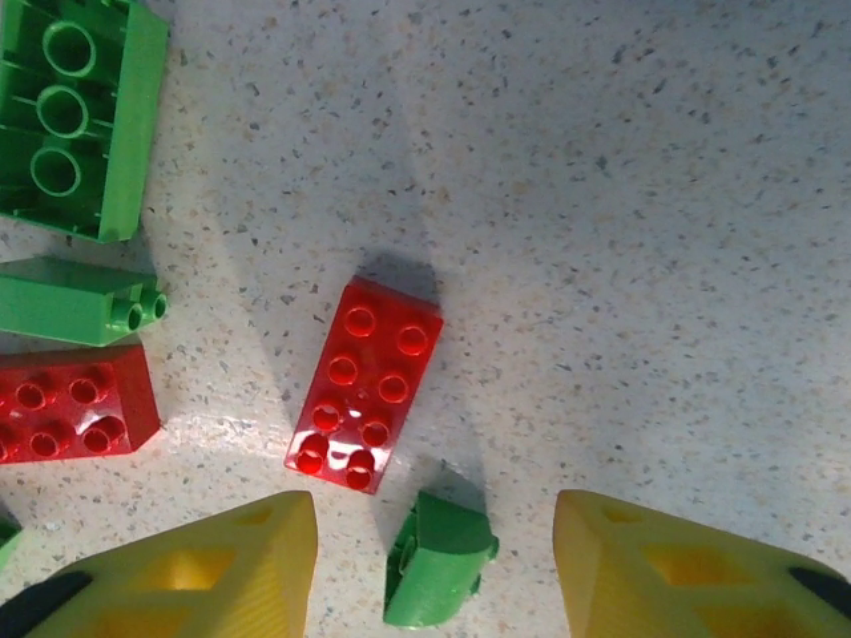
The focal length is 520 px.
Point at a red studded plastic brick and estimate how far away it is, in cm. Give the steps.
Position in the image: (75, 404)
Edges: (72, 351), (81, 455)
Span in the image = √((81 − 72)² + (455 − 351)²) = 104 px
Physical span ≈ 3.3 cm
Depth = focal length × physical span / span in the image = 520 × 3.3 / 104 = 16.5 cm
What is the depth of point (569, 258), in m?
0.17
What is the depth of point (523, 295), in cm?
17.4
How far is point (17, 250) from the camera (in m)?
0.17
